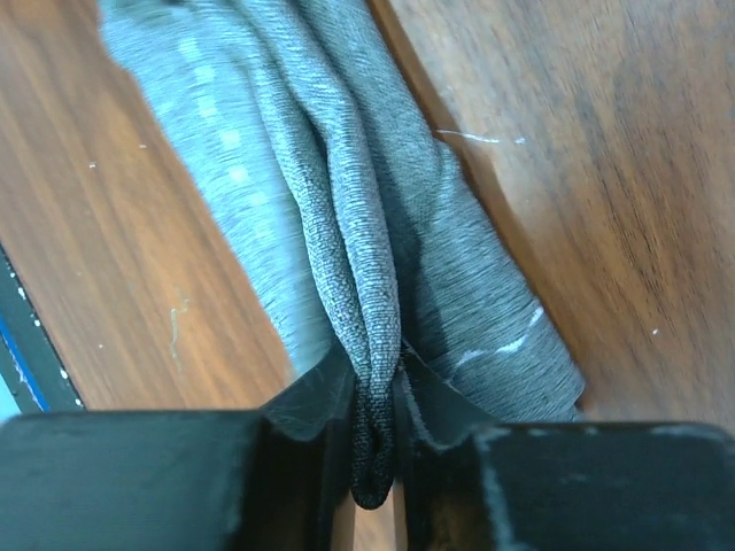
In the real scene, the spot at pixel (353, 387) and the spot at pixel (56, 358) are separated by 12.9 inches, point to point.
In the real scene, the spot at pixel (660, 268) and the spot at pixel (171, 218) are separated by 7.7 inches, point to point.
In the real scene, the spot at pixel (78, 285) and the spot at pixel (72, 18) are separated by 5.9 inches, point to point.
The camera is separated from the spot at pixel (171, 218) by 8.2 inches.
